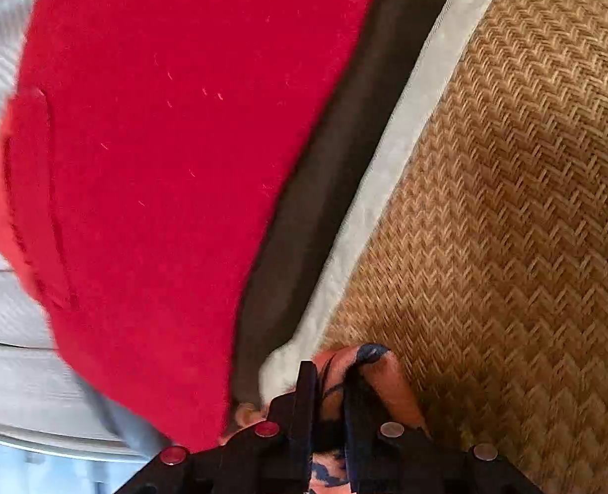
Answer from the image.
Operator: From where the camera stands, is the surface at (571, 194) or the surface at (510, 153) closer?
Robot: the surface at (571, 194)
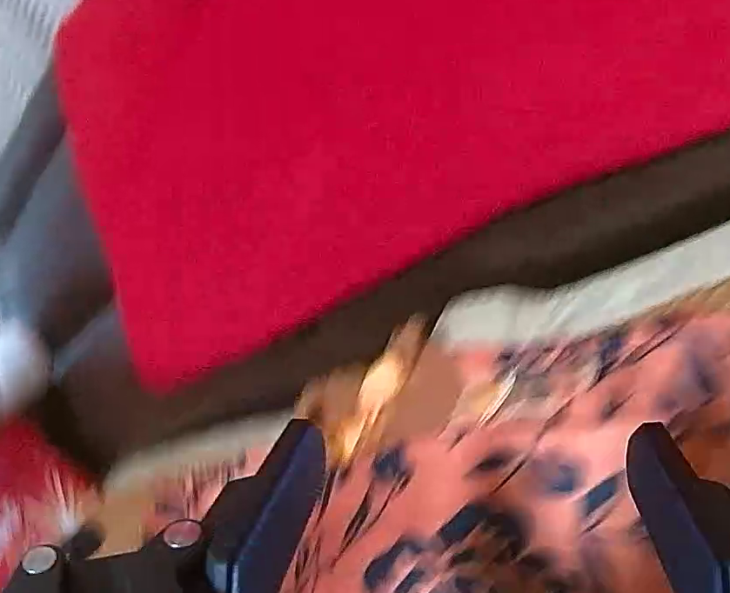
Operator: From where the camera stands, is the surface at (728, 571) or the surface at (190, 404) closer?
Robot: the surface at (728, 571)
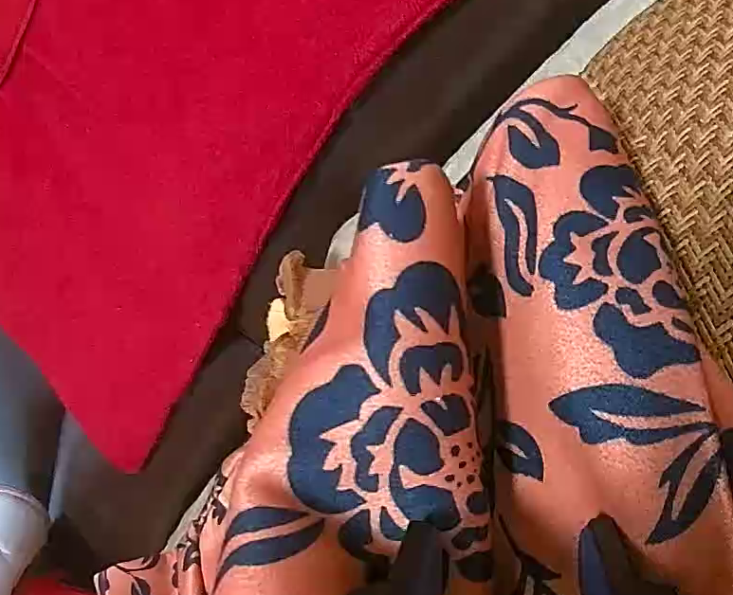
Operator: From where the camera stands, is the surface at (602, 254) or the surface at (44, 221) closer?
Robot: the surface at (602, 254)
